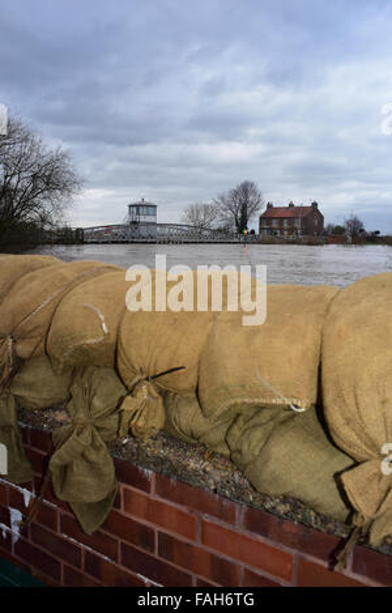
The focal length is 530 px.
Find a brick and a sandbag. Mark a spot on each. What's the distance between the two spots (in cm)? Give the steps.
Brick: pixel (290, 533), depth ≈ 107.1 cm
Sandbag: pixel (90, 439), depth ≈ 116.0 cm
Gap in the image plane ≈ 45.1 cm
Depth gap = 116.0 - 107.1 = 8.9 cm
Total distance = √(gap in the image plane² + depth gap²) = √(45.1² + 8.9²) = 46.0 cm
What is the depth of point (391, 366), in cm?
101.8
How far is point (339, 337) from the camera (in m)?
1.05
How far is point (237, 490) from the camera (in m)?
1.09
